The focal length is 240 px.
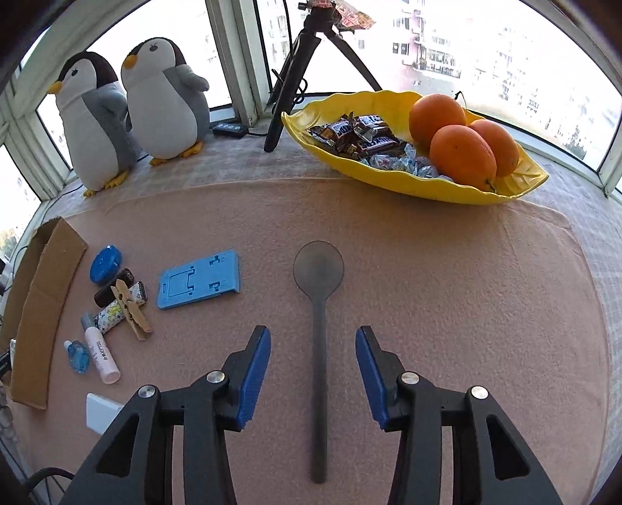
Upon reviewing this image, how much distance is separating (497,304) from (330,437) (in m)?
0.159

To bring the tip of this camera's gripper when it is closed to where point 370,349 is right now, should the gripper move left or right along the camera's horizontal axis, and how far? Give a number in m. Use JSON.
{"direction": "right", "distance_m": 0.023}

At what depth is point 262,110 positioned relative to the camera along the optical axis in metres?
0.317

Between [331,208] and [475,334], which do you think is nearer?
[475,334]

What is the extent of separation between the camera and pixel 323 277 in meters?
0.173

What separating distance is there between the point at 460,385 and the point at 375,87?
0.376 meters

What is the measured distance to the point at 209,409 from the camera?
0.061m

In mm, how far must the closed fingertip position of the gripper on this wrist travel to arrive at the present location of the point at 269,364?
43

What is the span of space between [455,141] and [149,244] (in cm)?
32.2

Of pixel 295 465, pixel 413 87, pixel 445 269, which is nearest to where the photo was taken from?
pixel 295 465

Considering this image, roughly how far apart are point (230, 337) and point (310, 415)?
7.7cm

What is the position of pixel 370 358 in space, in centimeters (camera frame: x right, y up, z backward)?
(2.3, -3.5, -9.0)

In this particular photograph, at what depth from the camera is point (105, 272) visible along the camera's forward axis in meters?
0.188

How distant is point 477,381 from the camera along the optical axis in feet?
0.408

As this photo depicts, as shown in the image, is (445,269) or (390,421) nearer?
(390,421)

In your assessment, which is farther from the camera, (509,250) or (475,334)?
(509,250)

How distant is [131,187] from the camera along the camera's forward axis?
289 mm

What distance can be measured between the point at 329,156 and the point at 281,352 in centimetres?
14.9

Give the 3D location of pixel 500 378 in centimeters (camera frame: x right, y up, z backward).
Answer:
(13.7, -7.8, -12.1)

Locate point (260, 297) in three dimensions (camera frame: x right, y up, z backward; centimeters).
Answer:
(-3.8, -2.0, -17.3)

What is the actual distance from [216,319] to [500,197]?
256 mm

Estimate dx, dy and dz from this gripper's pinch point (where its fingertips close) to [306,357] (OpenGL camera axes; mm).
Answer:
(-5, -20, -19)

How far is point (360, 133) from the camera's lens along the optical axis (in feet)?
0.722

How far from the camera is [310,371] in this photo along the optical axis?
14.4 centimetres

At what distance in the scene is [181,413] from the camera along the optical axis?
2.45 inches

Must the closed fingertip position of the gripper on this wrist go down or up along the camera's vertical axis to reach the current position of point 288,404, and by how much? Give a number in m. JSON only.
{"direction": "down", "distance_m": 0.048}

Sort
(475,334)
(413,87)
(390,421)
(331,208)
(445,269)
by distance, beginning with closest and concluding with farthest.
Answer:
(390,421), (475,334), (445,269), (331,208), (413,87)
